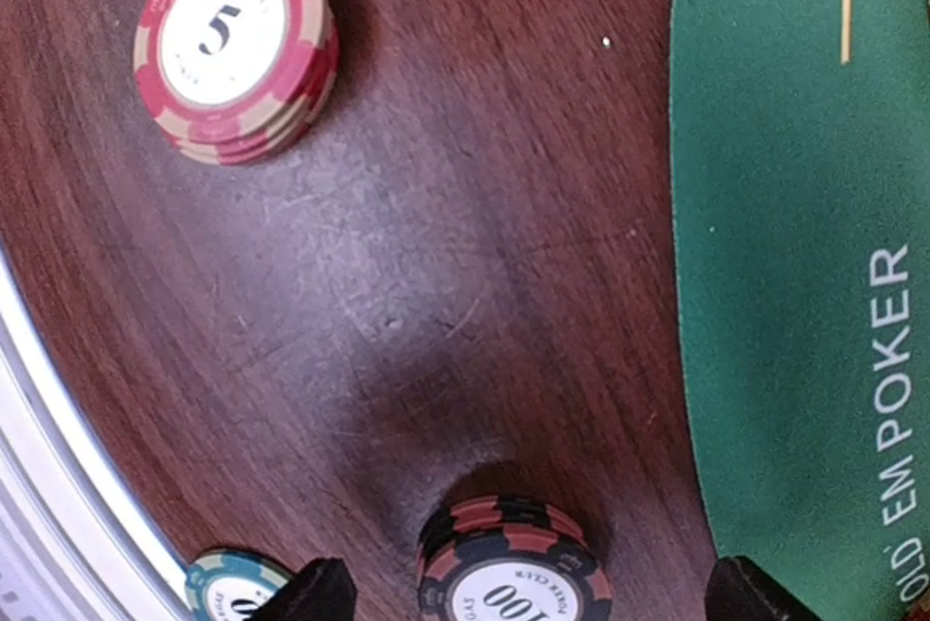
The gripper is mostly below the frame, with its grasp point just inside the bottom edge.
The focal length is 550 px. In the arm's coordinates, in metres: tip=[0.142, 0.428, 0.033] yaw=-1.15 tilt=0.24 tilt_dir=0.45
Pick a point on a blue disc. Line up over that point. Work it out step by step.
Blue disc: at (230, 584)
Going straight down, the gripper lands at: (529, 577)
Gap right in the image ≈ -0.076 m
Gap up in the image ≈ -0.018 m
Image right, in the arm's axes = (cos(yaw), sin(yaw)) = (cos(-1.15), sin(-1.15)) = (0.408, -0.913)
Image up, in the arm's axes = (-sin(yaw), cos(yaw)) = (0.913, 0.408)
Move = gap right × image right + gap up × image up = -0.076 × (0.408, -0.913) + (-0.018) × (0.913, 0.408) = (-0.047, 0.062) m
New position = tip + move = (0.142, 0.428) + (-0.047, 0.062) = (0.095, 0.490) m
Distance to move = √((-0.047)² + 0.062²) = 0.078 m
Already lined up (within 0.02 m)? 0.078 ≥ 0.02, so no
